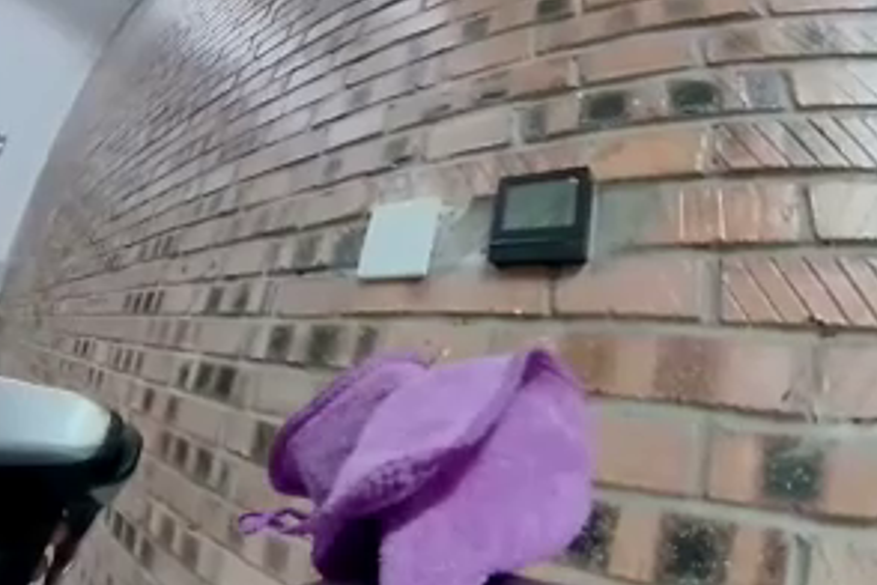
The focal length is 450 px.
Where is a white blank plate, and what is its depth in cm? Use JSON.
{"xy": [401, 240], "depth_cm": 46.8}
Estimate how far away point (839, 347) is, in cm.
23.3
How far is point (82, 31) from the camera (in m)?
3.73
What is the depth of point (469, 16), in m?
0.52
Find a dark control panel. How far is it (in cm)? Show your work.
Pixel: (541, 213)
Edges: (493, 217), (589, 217)
Apparent size = 589 - 493 = 96 px
Physical size: about 8.5 cm
Depth = focal length * physical size / apparent size = 450 * 8.5 / 96 = 39.8 cm
